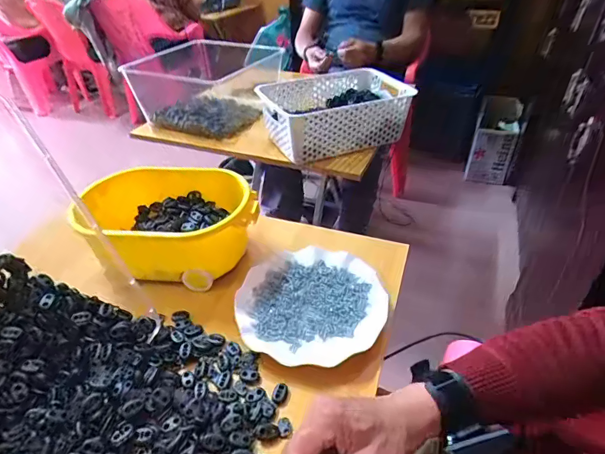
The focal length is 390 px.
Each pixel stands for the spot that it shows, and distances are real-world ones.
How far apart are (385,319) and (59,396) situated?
353 millimetres

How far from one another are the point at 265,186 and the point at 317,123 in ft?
2.06

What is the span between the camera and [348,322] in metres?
0.47

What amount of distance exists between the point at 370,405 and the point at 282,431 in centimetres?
10.4

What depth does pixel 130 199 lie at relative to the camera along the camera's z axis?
0.60m

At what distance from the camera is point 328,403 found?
315 mm

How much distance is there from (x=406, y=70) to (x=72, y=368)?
4.823 feet

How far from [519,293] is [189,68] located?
1.49m

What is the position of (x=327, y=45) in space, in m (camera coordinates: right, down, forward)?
(0.109, -0.804, 1.716)

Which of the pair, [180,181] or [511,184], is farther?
[511,184]

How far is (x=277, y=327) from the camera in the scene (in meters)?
0.46

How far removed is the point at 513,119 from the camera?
5.272 ft

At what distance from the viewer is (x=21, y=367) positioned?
0.40 m

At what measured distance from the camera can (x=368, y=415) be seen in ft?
1.03

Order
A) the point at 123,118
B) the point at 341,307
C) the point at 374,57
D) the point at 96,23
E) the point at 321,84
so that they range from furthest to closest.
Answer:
the point at 123,118 > the point at 96,23 > the point at 374,57 > the point at 321,84 > the point at 341,307

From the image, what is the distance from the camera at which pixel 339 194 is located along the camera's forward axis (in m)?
1.38

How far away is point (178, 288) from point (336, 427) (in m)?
0.30

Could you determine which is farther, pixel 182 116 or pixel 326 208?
pixel 326 208

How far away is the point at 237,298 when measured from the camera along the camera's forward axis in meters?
0.48

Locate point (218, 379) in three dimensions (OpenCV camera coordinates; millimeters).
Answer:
(-92, 166, 419)

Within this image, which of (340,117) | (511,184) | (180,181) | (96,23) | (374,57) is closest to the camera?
(180,181)

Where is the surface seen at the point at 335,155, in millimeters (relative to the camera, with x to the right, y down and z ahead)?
(71, -153, 826)
